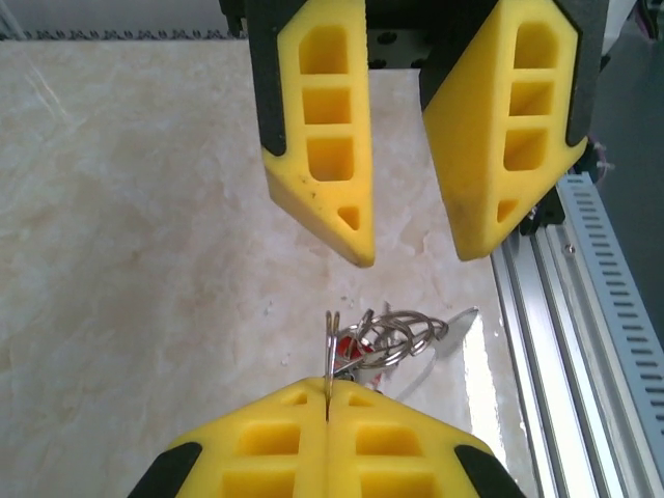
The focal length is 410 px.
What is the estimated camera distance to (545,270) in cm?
39.6

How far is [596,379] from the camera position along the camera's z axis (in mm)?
340

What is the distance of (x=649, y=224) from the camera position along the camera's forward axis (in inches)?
16.60

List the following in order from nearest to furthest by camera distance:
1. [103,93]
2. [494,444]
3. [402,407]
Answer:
[402,407] < [494,444] < [103,93]

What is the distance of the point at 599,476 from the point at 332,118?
1.152ft

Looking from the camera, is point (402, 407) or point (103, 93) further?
point (103, 93)

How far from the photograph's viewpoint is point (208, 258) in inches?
16.20

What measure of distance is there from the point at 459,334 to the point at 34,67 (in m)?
0.683

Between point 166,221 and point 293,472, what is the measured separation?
42.0 centimetres

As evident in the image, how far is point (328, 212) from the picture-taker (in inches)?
3.80

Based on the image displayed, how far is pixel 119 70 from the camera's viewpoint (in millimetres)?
583

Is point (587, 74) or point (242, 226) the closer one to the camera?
point (587, 74)

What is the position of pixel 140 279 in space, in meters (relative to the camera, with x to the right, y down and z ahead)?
(-0.182, 0.027, 0.401)

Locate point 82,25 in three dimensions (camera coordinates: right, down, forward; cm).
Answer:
(-41.2, -38.5, 68.5)

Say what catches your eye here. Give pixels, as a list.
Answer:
- red tag (351, 347)

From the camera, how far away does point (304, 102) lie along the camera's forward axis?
9.4 cm

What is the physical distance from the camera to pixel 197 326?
37.4cm

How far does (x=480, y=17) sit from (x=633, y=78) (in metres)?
0.610
